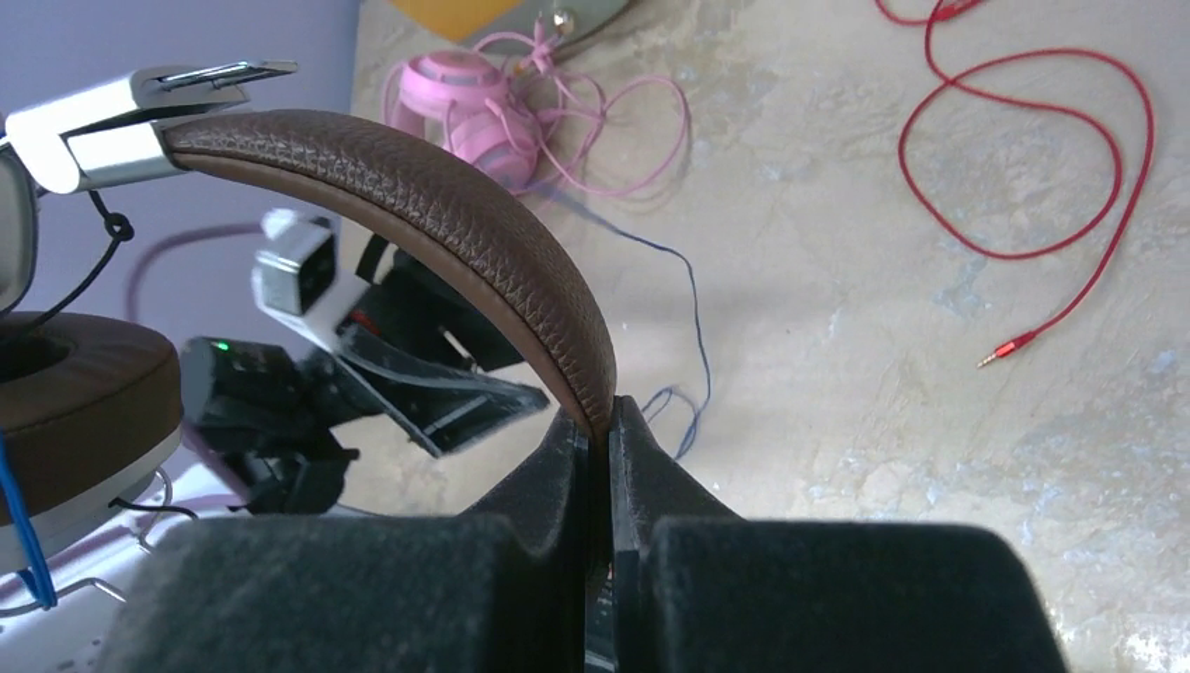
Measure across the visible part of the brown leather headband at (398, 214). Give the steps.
Real size ≈ 7.8 cm
Edge pixels: (247, 113), (613, 358)
Apparent size = sqrt((613 - 247)^2 + (358 - 113)^2) = 440 px
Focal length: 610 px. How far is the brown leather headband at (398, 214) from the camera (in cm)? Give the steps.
Depth = focal length * real size / apparent size = 610 * 7.8 / 440 = 10.8 cm
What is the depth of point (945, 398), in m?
0.41
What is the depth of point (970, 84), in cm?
41.9
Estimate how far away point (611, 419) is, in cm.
12.1
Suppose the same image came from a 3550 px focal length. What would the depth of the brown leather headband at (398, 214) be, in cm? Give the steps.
Depth = focal length * real size / apparent size = 3550 * 7.8 / 440 = 62.9 cm
